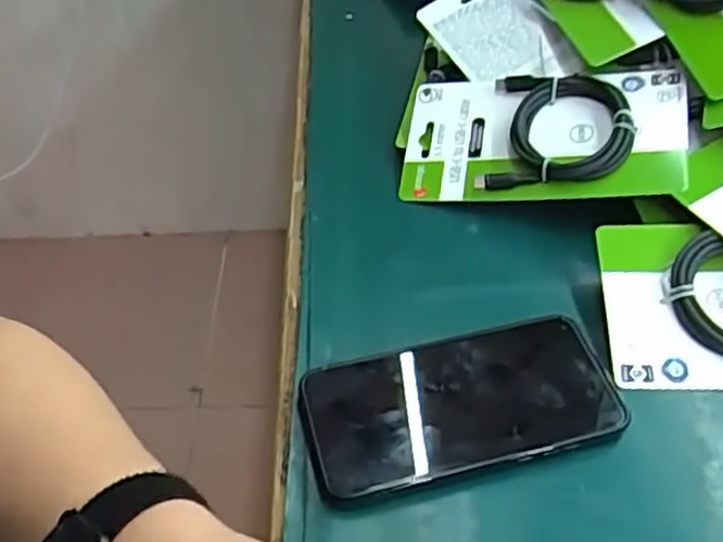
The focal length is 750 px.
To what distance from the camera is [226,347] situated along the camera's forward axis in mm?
1613

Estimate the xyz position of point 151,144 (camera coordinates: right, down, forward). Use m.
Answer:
(-0.402, -0.242, 1.437)

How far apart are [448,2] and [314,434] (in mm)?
372

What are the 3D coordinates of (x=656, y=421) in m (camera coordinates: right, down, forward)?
(0.152, 0.078, 0.387)

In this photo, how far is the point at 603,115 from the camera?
48.5cm

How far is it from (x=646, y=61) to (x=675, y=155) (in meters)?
0.085

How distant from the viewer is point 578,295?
458 millimetres

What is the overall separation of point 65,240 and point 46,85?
32.8 cm

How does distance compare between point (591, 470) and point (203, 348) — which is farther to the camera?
point (203, 348)

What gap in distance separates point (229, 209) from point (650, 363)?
1210mm

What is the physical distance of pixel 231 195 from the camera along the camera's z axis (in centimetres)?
151.2

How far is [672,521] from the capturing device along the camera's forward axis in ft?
1.157

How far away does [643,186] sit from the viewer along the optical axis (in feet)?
1.513

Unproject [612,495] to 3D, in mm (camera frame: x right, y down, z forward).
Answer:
(121, 108, 361)

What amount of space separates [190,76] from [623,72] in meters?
0.986

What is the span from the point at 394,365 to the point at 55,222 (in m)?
1.299

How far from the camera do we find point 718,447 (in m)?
0.375

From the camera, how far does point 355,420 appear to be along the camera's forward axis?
380mm

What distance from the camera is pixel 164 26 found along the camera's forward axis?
127.8 centimetres

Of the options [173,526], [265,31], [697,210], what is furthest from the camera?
[265,31]

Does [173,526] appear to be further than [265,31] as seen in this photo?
No

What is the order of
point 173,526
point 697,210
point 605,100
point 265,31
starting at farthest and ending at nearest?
point 265,31
point 605,100
point 697,210
point 173,526

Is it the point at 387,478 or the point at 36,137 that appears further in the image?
the point at 36,137
